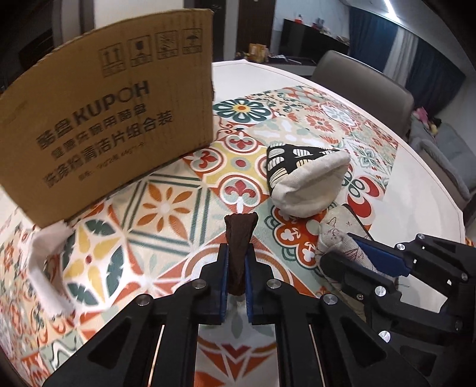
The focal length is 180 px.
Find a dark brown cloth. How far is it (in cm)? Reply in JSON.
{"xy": [240, 225], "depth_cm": 11.9}
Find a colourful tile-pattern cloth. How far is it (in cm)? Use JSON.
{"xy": [149, 238], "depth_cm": 14.0}
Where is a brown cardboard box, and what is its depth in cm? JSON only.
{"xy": [119, 101], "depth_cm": 10.4}
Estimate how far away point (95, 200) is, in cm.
15.0
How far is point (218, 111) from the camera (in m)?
0.26
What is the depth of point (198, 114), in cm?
16.4
